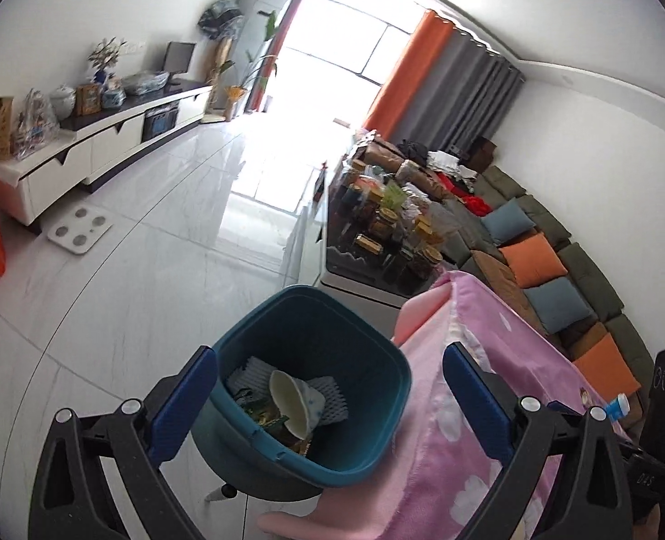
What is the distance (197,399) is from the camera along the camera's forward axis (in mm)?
83

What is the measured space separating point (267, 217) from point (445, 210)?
1024mm

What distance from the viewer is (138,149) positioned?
139.8cm

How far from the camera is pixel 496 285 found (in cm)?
141.9

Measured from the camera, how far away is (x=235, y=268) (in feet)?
4.01

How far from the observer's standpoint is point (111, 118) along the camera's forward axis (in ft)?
3.15

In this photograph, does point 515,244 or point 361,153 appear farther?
point 515,244

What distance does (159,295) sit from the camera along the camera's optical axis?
927 mm

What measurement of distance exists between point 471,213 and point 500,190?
0.53 metres

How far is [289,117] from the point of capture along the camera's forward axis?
3753 mm

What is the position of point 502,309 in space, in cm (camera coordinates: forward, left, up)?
(42.5, -30.0, -6.9)

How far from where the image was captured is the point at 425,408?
0.735 ft

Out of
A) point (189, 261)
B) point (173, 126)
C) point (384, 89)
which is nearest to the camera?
point (189, 261)

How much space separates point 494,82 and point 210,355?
4.24 m

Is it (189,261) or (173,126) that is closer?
(189,261)

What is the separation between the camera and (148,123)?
1351 mm

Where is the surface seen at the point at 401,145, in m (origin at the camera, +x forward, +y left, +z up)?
(2.822, -0.769, 1.374)

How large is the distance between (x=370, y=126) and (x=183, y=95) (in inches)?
94.54

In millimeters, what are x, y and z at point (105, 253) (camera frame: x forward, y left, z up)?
(904, 967, 70)

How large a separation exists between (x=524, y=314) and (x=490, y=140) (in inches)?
119.29

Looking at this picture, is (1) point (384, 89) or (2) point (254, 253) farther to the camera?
(1) point (384, 89)

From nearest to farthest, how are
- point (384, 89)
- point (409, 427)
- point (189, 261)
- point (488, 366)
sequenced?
point (409, 427), point (488, 366), point (189, 261), point (384, 89)

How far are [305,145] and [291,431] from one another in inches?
121.91
